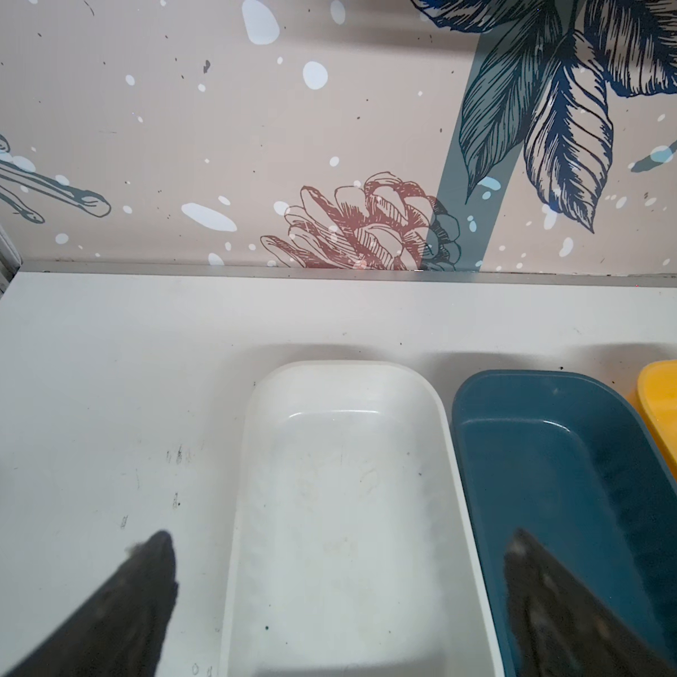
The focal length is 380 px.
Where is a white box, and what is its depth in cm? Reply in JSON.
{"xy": [343, 444], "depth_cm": 35.6}
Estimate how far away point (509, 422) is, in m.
0.38
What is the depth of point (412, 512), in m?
0.32
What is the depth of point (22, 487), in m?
0.32
